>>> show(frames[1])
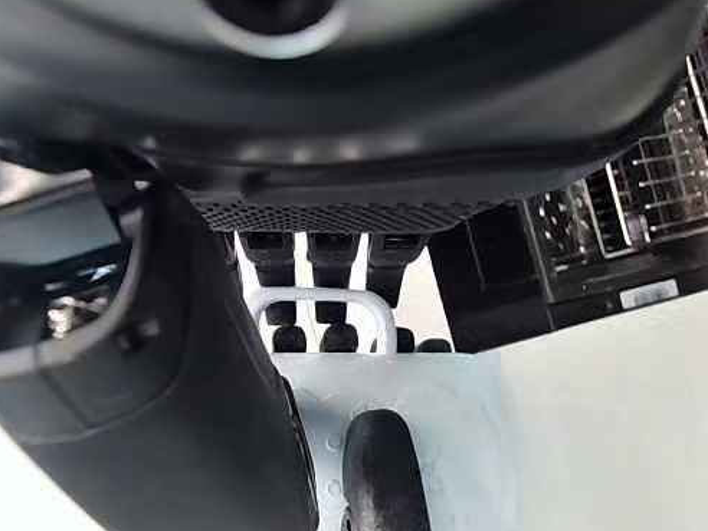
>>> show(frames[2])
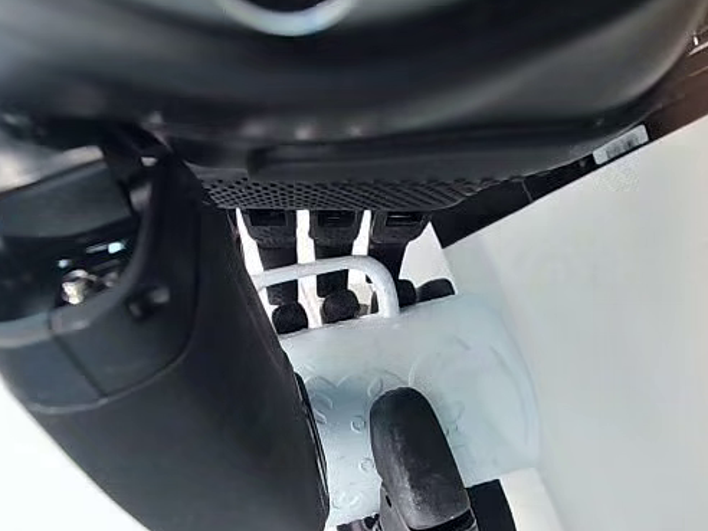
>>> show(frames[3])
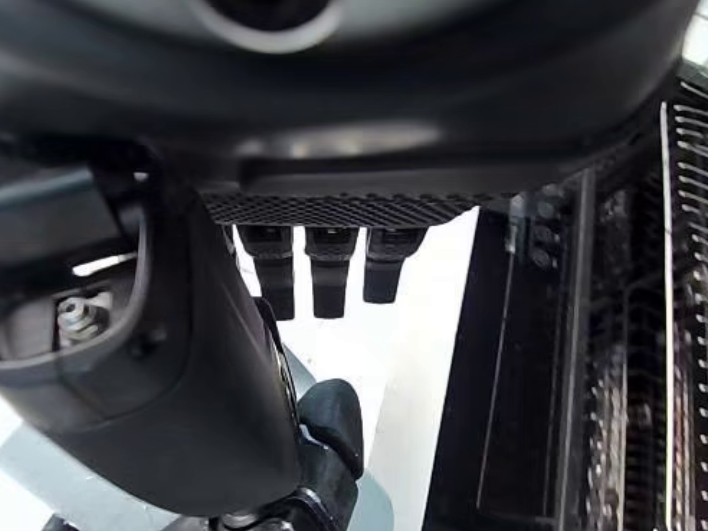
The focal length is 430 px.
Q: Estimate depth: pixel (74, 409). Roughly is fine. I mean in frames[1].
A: 0.05 m
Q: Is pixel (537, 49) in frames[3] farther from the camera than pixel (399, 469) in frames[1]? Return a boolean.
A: false
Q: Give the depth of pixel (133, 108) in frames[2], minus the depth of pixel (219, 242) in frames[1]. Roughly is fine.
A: -0.02 m
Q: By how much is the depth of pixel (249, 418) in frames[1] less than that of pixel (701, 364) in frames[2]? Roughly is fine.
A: 0.33 m
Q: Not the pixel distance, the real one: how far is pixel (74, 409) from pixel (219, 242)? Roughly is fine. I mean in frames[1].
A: 0.03 m
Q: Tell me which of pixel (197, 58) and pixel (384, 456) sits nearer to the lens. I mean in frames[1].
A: pixel (197, 58)
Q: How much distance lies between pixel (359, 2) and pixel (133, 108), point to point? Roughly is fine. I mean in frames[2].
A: 0.03 m
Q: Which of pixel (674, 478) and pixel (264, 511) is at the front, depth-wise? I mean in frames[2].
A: pixel (264, 511)
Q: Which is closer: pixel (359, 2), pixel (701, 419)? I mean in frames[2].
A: pixel (359, 2)
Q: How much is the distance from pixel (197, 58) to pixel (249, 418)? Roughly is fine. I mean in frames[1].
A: 0.06 m
